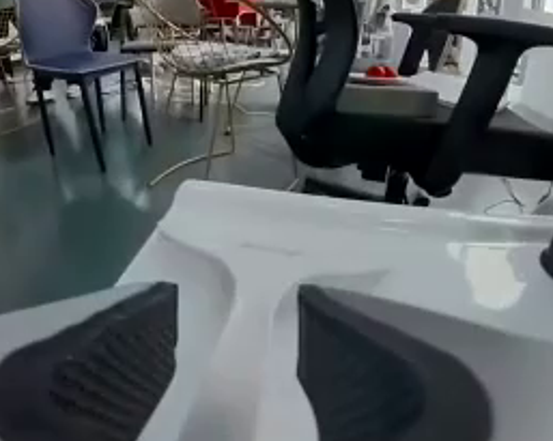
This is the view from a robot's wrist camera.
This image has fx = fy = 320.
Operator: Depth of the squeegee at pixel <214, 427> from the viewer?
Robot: approximately 14.4 centimeters
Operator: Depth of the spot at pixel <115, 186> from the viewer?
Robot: approximately 115.7 centimeters
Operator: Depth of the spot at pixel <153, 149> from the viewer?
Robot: approximately 142.5 centimeters
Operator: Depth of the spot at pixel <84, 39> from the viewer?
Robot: approximately 122.9 centimeters
